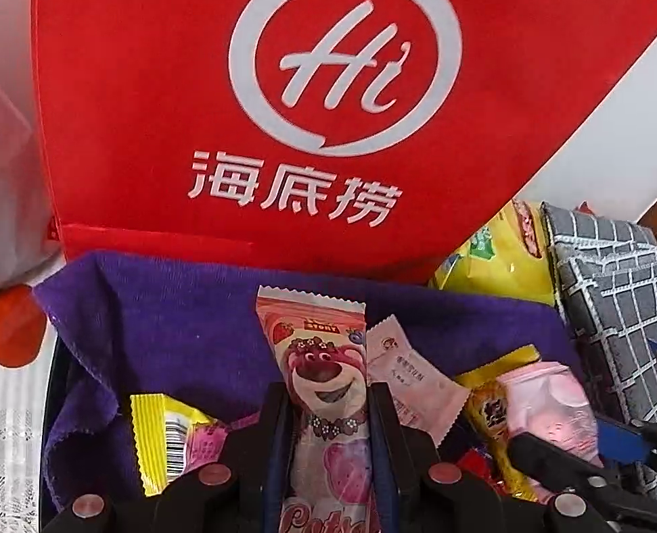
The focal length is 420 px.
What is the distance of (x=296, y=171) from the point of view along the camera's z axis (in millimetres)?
174

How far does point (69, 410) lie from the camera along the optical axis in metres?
0.140

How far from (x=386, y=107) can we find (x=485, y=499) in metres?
0.137

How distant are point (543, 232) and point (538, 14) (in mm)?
260

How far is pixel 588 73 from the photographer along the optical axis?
0.138m

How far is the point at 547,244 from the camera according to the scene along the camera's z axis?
334 mm

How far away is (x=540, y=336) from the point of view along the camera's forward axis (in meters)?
0.282

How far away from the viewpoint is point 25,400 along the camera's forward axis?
160 mm

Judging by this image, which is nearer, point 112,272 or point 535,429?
point 535,429

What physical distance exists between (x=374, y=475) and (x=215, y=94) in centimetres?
13.2

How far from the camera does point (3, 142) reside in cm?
15.1

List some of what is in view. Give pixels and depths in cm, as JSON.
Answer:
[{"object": "red paper bag", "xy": [334, 44], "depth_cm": 12.8}, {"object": "long Lotso bear snack packet", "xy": [317, 490], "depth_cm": 8.8}, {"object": "purple cloth", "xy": [199, 321], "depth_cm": 21.1}]

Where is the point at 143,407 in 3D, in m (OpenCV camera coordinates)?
(-0.078, 0.058, 0.155)

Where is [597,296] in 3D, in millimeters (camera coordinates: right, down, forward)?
(212, 21, 278)

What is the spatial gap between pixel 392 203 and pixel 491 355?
14.9 cm

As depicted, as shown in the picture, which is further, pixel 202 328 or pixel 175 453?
pixel 202 328

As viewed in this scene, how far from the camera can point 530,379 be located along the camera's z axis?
172mm
